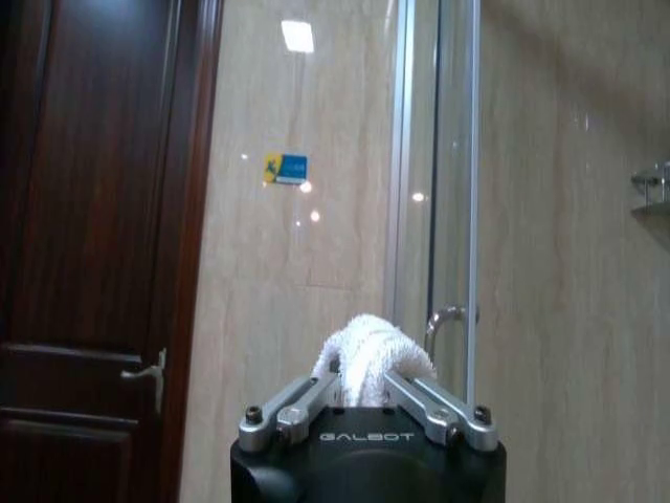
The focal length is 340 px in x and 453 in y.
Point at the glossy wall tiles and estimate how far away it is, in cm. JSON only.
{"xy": [298, 38], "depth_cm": 97.9}
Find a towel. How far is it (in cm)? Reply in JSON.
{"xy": [366, 355], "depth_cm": 16.3}
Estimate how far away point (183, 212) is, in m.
0.93
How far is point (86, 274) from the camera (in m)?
1.03
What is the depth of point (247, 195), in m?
0.94
